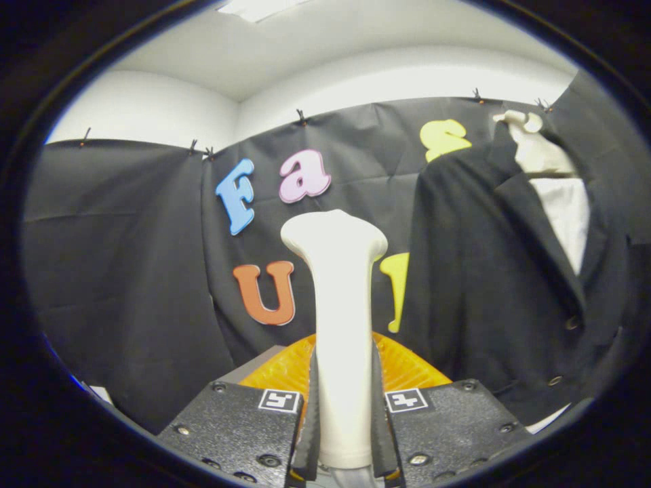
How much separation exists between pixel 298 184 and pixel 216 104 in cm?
108.3

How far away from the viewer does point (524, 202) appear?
0.156m

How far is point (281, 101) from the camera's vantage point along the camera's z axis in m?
0.987

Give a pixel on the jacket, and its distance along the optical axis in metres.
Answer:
(504,284), 0.171 metres

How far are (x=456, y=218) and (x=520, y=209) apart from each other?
0.081 m

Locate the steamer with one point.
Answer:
[342,326]

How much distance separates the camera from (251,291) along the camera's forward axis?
806 mm

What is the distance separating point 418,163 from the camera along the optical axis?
0.626m

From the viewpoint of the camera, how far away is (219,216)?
2.763 feet

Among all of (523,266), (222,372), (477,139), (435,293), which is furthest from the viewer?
(222,372)

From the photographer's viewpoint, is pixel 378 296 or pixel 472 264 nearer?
pixel 472 264

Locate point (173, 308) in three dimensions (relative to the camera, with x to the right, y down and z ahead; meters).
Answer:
(-0.591, 0.275, 0.643)

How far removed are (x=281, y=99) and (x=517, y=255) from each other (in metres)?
1.371

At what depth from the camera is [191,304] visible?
72.9cm

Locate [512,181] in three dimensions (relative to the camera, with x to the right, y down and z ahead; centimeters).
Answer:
(20.5, -8.3, 16.6)

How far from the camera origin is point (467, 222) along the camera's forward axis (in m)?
0.206

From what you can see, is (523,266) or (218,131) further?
(218,131)

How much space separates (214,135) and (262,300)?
1.124 m

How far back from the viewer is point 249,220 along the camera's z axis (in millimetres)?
787
